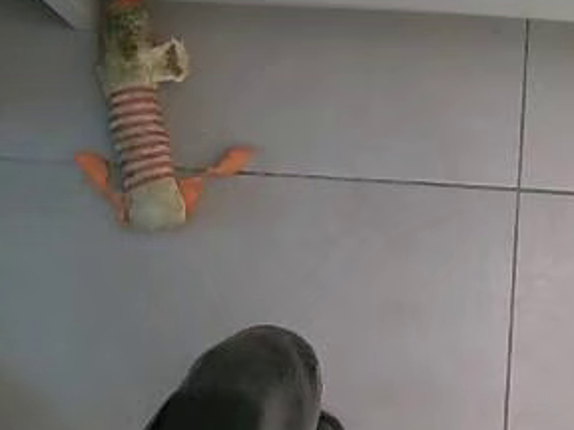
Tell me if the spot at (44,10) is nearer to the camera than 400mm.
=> No.
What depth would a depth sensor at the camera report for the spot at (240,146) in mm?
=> 665
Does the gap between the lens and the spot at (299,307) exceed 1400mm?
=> No.
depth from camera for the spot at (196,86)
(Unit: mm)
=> 671
